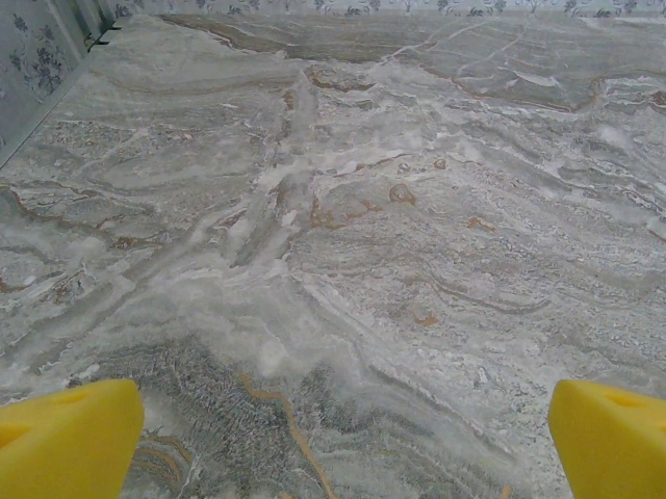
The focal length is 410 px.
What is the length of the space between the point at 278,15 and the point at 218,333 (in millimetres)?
312

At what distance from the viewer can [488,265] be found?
190 mm

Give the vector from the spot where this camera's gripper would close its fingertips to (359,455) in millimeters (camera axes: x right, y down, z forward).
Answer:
(6, 37, 49)

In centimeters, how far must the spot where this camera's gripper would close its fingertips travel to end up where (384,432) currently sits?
6.3

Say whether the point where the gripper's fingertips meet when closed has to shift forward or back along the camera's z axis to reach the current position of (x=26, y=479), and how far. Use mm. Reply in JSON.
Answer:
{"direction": "back", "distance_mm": 30}

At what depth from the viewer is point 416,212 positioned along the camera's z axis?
0.693 feet

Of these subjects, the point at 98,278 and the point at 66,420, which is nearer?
the point at 66,420

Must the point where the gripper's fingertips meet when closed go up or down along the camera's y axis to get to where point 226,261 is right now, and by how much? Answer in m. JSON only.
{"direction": "up", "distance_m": 0.030}

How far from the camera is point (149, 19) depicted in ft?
1.198

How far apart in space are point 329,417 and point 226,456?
0.126 ft

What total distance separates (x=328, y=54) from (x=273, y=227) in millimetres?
180

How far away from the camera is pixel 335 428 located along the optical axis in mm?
147

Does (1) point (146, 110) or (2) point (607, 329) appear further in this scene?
(1) point (146, 110)

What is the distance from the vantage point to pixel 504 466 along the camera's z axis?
13.8 cm

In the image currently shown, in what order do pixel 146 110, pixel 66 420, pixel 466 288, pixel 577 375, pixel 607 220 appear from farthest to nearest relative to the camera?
pixel 146 110 > pixel 607 220 > pixel 466 288 > pixel 577 375 > pixel 66 420

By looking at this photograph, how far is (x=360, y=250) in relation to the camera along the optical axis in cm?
19.7

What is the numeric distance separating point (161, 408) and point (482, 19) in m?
0.377

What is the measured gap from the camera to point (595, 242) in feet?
0.646

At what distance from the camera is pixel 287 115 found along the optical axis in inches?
10.51

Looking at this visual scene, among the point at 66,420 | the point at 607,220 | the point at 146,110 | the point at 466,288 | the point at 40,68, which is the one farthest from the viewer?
the point at 40,68

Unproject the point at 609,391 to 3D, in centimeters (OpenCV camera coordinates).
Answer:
(5.5, 2.9, 8.2)

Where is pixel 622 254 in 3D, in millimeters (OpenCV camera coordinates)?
(135, 2, 192)

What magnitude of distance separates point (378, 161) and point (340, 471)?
0.531 feet

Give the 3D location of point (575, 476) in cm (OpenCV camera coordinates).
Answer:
(5.0, 4.8, 8.5)

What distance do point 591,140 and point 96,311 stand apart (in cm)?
28.4

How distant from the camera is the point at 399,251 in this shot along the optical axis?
196 millimetres
